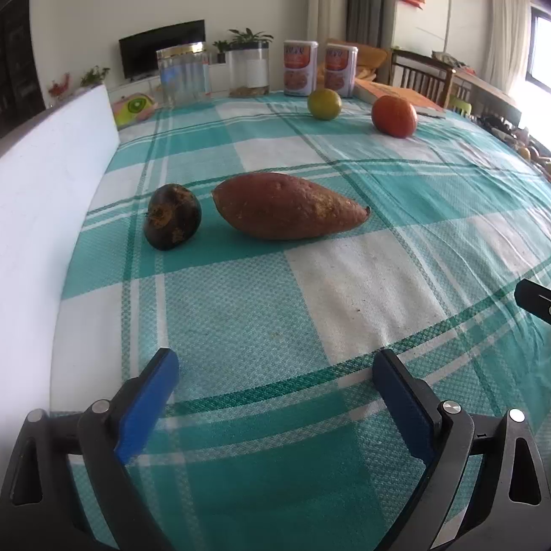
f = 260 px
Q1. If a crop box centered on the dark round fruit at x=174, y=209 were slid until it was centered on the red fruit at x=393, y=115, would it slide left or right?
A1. right

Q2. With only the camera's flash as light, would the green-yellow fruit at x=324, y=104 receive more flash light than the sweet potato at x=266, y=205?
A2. no

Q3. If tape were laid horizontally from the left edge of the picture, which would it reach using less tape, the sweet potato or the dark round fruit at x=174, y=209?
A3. the dark round fruit

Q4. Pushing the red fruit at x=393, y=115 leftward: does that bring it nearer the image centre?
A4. yes

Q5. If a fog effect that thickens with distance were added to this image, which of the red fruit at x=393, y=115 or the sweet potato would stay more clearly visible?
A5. the sweet potato

